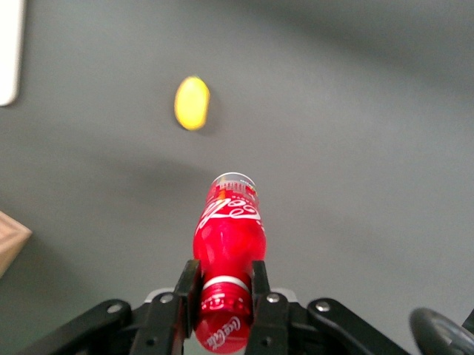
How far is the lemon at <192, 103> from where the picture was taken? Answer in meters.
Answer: 0.462
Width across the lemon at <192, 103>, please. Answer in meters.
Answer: 0.062
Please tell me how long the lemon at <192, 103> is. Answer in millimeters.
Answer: 95
